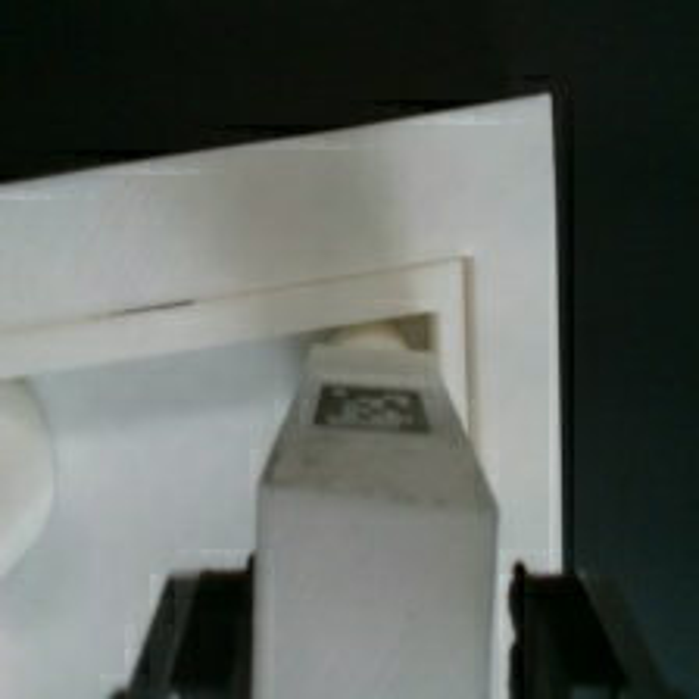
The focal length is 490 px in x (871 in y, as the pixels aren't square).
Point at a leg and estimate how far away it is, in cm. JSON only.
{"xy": [376, 500], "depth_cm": 5.7}
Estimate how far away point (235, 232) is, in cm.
12.3
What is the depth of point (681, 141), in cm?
14.7
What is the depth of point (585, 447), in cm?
15.5
